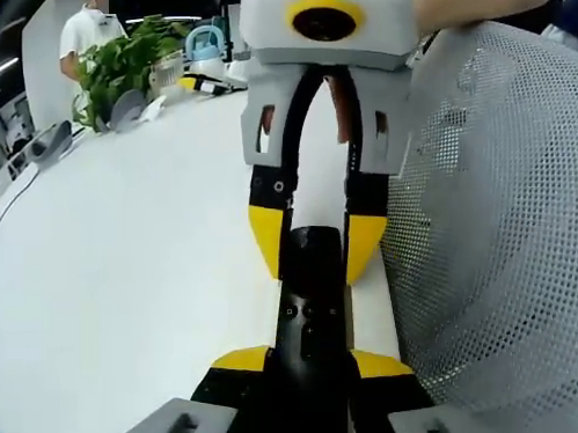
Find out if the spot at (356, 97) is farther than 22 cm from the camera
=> no
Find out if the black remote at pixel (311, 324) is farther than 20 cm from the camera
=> no
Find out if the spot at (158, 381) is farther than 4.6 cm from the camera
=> yes
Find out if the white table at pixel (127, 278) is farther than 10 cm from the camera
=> yes
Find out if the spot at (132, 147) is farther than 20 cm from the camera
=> yes
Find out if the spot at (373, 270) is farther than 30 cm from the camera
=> no
